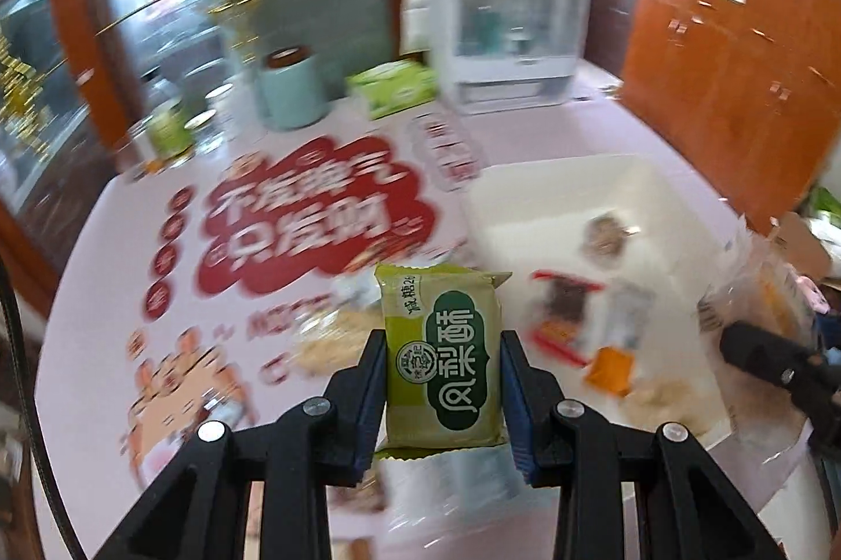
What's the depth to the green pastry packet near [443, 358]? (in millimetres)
~106 mm
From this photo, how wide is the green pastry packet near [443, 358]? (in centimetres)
~3 cm
